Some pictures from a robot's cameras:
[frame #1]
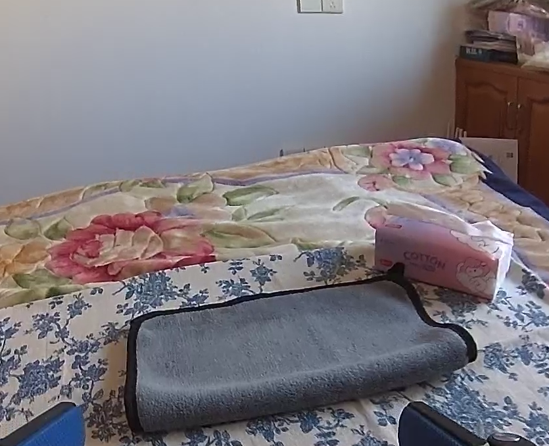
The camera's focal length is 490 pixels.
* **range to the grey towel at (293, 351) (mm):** 427
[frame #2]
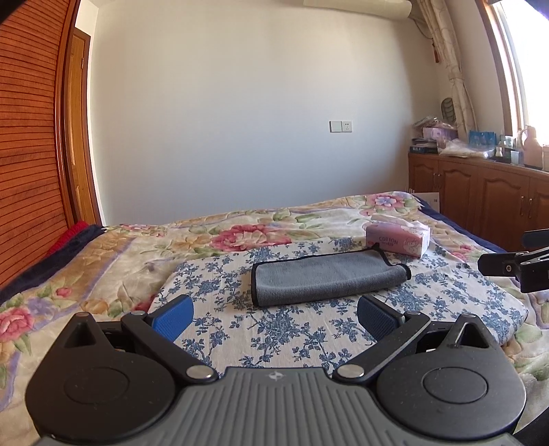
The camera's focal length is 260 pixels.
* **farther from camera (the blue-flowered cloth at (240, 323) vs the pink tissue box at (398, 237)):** pink tissue box
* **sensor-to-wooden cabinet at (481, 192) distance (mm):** 1100
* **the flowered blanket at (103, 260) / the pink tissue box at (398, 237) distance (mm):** 820
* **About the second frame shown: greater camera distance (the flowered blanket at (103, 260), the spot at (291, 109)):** spot at (291, 109)
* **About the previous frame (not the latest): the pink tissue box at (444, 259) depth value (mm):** 532
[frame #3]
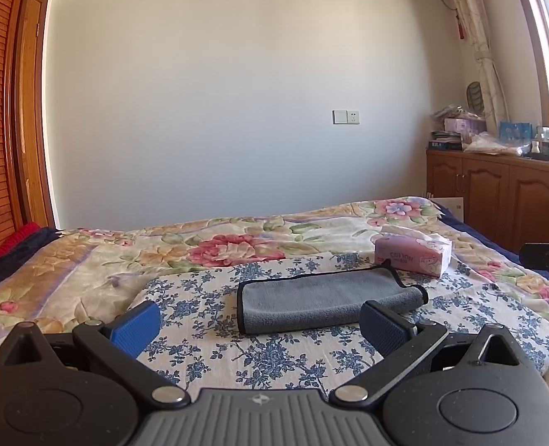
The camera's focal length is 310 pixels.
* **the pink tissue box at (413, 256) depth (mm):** 581
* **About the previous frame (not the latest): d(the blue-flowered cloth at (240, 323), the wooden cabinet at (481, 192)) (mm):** 1470
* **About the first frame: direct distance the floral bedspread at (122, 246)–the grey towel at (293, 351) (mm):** 426
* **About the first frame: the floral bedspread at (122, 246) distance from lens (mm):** 756
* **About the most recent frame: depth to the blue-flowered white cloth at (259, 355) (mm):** 372
